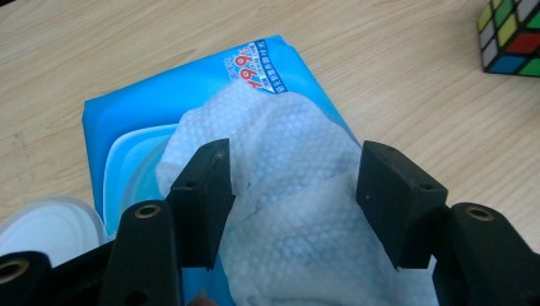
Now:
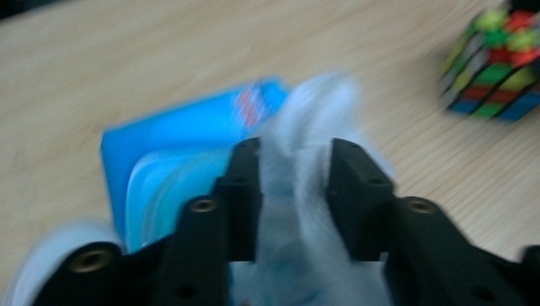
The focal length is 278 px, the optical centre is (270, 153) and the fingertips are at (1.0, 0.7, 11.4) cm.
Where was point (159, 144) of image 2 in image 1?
[139, 117]
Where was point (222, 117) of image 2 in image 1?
[215, 82]
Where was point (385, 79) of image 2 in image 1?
[410, 39]
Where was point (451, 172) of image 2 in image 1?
[493, 141]
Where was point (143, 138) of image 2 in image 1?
[122, 110]
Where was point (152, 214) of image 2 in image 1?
[131, 195]
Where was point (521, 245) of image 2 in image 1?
out of view
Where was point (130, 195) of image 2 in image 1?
[108, 175]
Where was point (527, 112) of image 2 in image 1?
out of view
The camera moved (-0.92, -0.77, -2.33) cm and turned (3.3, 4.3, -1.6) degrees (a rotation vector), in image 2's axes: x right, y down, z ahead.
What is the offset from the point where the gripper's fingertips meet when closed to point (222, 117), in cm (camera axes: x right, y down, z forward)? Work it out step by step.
Match in image 1: (215, 82)
Lens distortion: small
With the camera's turn undone = (215, 82) rotated by (-3.3, -4.3, 1.6) degrees = (196, 96)
Parallax in x = 196 - 222 = -26 px
Pixels from centre = 196 - 270 = -74 px
Depth = (focal length * move right - pixels from centre * move ahead) / parallax = (278 * (-0.92) - (-74) * (-2.33)) / (-26) = (-255.76 - 172.42) / (-26) = -428.18 / (-26) = 16.5 cm
Right of the camera = (x - centre x) * depth / focal length = (222 - 270) * 16.5 / 278 = -2.8 cm
Down from the camera = (y - centre y) * depth / focal length = (117 - 153) * 16.5 / 278 = -2.1 cm
Offset = (right, down, depth) - fingertips = (-2.8, -2.1, 16.5) - (1.0, 0.7, 11.4) = (-3.8, -2.8, 5.1) cm
Would closing now pinch that exact spot? no
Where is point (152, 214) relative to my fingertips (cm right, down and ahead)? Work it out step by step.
Match in image 1: (131, 195)
Lens distortion: small
With the camera's turn undone = (131, 195) rotated by (-3.3, -4.3, 1.6) degrees = (101, 209)
Parallax in x = 101 - 152 = -51 px
Pixels from centre = 101 - 270 = -169 px
Depth = (focal length * move right - pixels from centre * move ahead) / parallax = (278 * (-0.92) - (-169) * (-2.33)) / (-51) = (-255.76 - 393.77) / (-51) = -649.53 / (-51) = 12.7 cm
Right of the camera = (x - centre x) * depth / focal length = (152 - 270) * 12.7 / 278 = -5.4 cm
Down from the camera = (y - centre y) * depth / focal length = (214 - 153) * 12.7 / 278 = 2.8 cm
Offset = (right, down, depth) - fingertips = (-5.4, 2.8, 12.7) - (1.0, 0.7, 11.4) = (-6.4, 2.1, 1.3) cm
Would closing now pinch that exact spot? no
